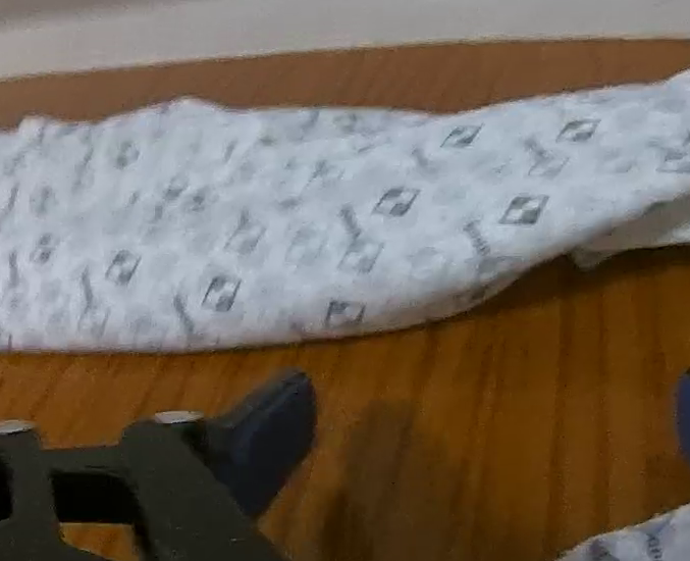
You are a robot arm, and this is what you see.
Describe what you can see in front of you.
A piece of white fabric with a small grey printed pattern lies stretched across a brown wooden surface. Part of a dark gripper with a bluish tip shows at the lower left, and a bit more patterned fabric peeks in at the bottom right corner. A pale area runs along the top, beyond the edge of the wood.
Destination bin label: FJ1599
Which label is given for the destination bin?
FJ1599
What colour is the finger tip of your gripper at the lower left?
It is a dark navy blue.
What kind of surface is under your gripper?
It is a brown wooden surface with visible grain.
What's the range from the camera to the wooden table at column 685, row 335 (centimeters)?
18.0 cm
